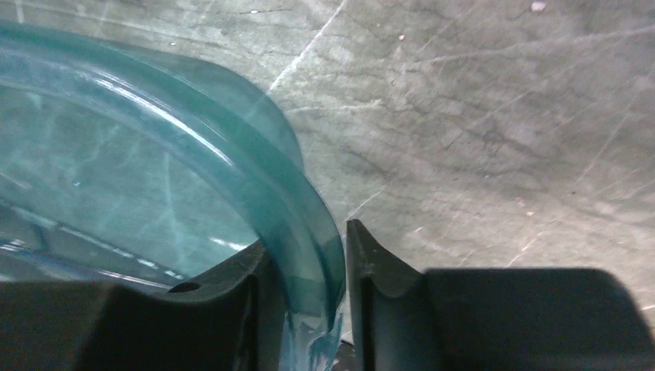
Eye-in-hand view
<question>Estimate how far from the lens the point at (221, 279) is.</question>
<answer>approximately 0.080 m</answer>
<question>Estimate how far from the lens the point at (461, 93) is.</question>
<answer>approximately 0.141 m</answer>
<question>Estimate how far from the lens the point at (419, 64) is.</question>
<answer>approximately 0.138 m</answer>
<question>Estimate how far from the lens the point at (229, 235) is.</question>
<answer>approximately 0.224 m</answer>
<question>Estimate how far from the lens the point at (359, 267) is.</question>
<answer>approximately 0.091 m</answer>
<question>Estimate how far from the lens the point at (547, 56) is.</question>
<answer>approximately 0.127 m</answer>
